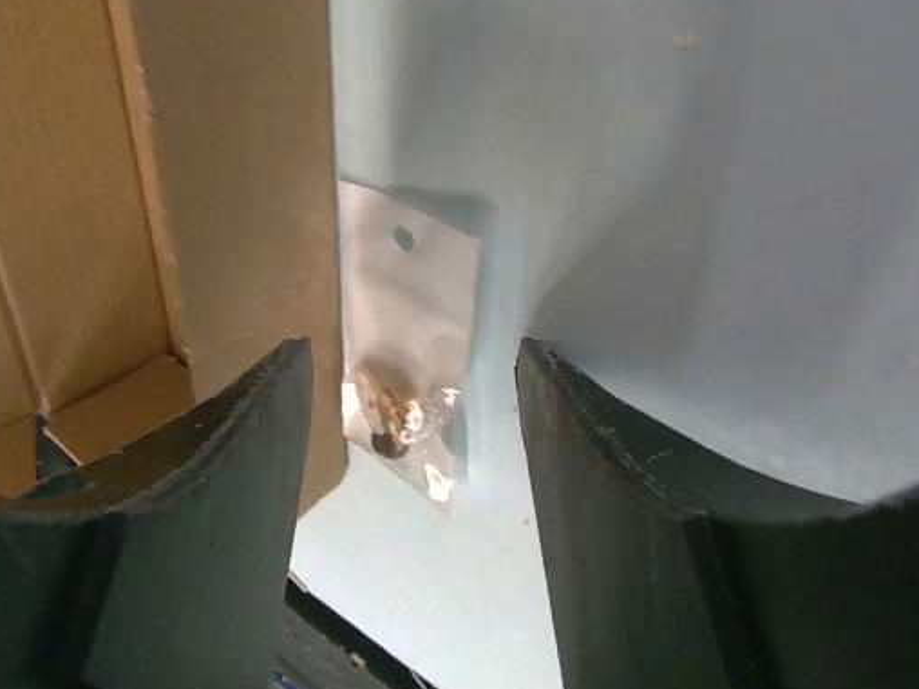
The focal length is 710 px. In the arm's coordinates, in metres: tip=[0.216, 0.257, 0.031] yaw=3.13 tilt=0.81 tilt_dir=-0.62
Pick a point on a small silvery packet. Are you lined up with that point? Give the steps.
Small silvery packet: at (413, 311)
Spot straight below the gripper: (465, 321)
Error right in the image ≈ -0.015 m
Error up in the image ≈ -0.002 m
Image right, in the arm's axes = (cos(yaw), sin(yaw)) = (cos(3.13), sin(3.13)) = (-1.000, 0.012)
Image up, in the arm's axes = (-sin(yaw), cos(yaw)) = (-0.012, -1.000)
Move = error right × image right + error up × image up = -0.015 × (-1.000, 0.012) + (-0.002) × (-0.012, -1.000) = (0.015, 0.002) m
New position = tip + move = (0.216, 0.257) + (0.015, 0.002) = (0.231, 0.259) m
Distance to move = √(0.015² + 0.002²) = 0.015 m
Lined up (within 0.02 m)? 0.015 < 0.02, so yes
